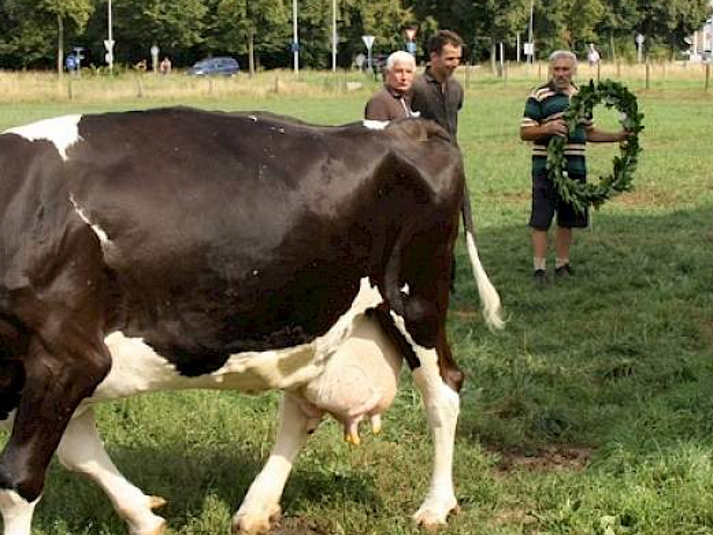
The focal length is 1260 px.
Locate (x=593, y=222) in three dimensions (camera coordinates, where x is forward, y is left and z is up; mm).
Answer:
(14400, -2625, 509)

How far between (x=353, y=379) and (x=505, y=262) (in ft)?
22.1

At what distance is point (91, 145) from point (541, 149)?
23.7 feet

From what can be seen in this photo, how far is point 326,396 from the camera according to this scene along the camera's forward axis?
574 centimetres

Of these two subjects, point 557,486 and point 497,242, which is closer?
point 557,486

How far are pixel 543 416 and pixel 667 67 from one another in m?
55.5

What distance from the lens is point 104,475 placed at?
5.43 metres

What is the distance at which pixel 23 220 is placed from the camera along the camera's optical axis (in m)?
4.72

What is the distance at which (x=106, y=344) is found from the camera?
4900 millimetres

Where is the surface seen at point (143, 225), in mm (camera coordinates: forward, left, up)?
(4915, 839, 166)

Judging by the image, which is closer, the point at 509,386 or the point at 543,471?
the point at 543,471

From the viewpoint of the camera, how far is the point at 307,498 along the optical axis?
6.19 meters

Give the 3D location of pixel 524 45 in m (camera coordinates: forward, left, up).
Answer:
(71.61, -9.38, 12.43)

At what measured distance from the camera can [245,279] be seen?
5.13m

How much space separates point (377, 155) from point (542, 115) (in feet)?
20.2

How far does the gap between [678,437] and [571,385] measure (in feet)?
4.28

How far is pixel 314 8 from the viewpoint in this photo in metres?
75.1

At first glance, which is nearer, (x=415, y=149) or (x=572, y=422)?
(x=415, y=149)

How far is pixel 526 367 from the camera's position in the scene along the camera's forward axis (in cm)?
837

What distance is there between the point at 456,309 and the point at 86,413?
17.6 feet

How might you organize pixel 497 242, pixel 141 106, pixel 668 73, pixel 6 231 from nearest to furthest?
pixel 6 231 < pixel 497 242 < pixel 141 106 < pixel 668 73

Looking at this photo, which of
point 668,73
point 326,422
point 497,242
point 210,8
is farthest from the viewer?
point 210,8

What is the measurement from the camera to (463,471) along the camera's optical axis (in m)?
6.46
